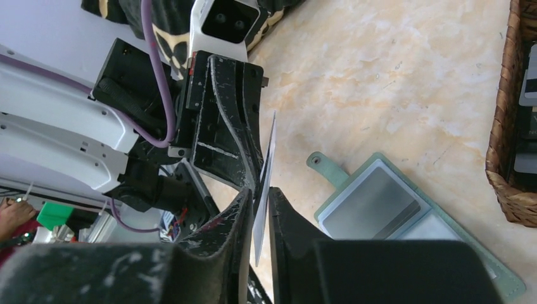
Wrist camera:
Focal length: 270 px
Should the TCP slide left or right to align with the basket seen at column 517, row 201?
Looks like right.

